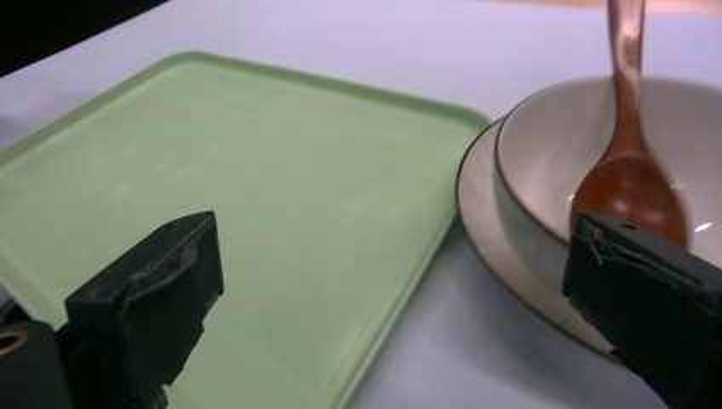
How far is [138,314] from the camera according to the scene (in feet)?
0.20

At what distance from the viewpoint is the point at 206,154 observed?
0.30m

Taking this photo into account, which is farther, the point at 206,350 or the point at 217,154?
the point at 217,154

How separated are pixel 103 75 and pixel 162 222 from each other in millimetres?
294

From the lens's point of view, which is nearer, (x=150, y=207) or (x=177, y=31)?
(x=150, y=207)

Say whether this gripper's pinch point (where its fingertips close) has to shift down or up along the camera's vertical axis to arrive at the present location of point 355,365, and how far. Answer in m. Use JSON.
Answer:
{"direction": "down", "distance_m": 0.068}

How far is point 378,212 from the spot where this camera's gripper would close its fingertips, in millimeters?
120

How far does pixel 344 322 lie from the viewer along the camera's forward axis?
186 mm

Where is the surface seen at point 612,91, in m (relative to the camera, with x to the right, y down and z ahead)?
(0.120, -0.054, 0.175)

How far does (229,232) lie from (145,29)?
0.44 meters

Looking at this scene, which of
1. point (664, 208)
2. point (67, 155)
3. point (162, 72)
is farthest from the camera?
point (162, 72)

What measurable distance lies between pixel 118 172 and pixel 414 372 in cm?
27.4

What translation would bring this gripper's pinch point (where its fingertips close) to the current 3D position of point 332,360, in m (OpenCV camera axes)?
(-0.022, 0.067, 0.061)

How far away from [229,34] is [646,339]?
516mm

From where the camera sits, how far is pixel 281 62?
39.7 cm

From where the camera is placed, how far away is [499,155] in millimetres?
153

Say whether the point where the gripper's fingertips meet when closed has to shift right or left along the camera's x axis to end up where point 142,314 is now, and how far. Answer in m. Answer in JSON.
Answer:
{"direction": "left", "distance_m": 0.045}

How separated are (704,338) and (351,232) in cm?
17.5

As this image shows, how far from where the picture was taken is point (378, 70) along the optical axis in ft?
1.18

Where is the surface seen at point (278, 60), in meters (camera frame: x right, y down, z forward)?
(-0.089, -0.157, 0.403)

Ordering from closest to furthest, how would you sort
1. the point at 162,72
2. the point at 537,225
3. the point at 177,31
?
the point at 537,225, the point at 162,72, the point at 177,31

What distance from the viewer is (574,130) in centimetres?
18.5

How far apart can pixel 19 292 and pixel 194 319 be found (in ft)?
0.75

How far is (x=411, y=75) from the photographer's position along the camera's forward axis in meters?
0.35

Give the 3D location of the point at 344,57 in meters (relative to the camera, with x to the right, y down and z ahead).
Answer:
(-0.016, -0.154, 0.388)

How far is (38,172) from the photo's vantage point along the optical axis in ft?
1.02
